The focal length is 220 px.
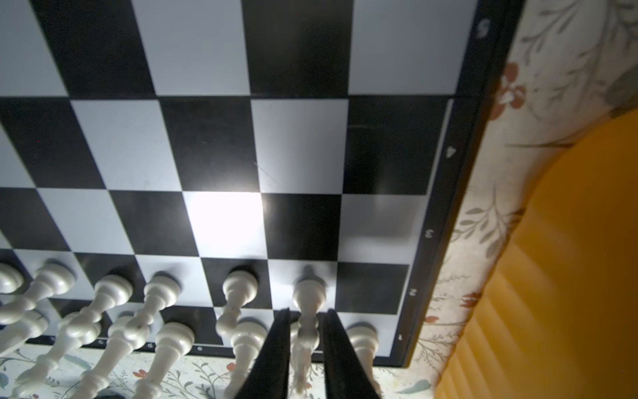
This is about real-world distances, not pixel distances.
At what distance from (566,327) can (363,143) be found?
86 mm

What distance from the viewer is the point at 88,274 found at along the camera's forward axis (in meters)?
0.113

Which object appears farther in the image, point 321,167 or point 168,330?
point 168,330

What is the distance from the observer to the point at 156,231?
0.324ft

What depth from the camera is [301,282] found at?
0.344 feet

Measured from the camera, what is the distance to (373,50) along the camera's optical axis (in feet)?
0.216

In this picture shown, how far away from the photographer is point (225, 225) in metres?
0.095

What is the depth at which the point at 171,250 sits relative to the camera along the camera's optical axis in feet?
0.338

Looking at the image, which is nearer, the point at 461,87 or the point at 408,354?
the point at 461,87

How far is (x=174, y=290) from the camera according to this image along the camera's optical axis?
109 mm

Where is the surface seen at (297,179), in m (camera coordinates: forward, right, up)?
(0.085, -0.004, 0.005)

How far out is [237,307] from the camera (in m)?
0.095

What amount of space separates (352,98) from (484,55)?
0.039 m

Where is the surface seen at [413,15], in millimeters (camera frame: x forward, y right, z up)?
(62, 29, 47)

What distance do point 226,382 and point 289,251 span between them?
6.20 inches

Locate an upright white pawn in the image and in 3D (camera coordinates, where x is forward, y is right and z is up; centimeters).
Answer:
[308, 293], at (10.2, 0.0, -4.2)

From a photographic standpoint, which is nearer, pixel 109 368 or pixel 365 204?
pixel 365 204

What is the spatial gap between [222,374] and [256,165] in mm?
180
